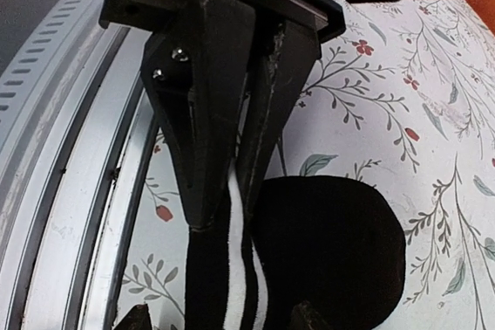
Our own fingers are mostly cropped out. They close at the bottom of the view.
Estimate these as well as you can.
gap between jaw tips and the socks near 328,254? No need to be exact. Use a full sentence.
From the fingertips, the distance to the socks near 328,254 comes to 5 centimeters.

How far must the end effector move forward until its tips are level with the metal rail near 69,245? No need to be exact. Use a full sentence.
The forward offset of the metal rail near 69,245 from the gripper's fingertips along the tool axis is 3 centimeters.

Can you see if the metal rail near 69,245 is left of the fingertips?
Yes

